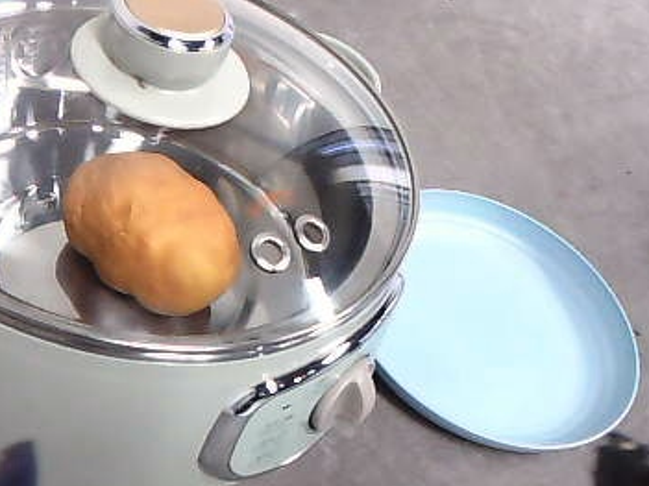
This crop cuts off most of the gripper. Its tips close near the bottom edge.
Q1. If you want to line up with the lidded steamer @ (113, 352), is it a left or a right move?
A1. Left, as far as I can tell.

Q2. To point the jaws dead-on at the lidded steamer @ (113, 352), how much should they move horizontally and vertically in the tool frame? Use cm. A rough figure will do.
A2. Move the gripper 7 cm to the left and 5 cm down.

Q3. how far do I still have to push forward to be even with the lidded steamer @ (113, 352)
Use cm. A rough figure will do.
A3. 14 cm along the approach axis.

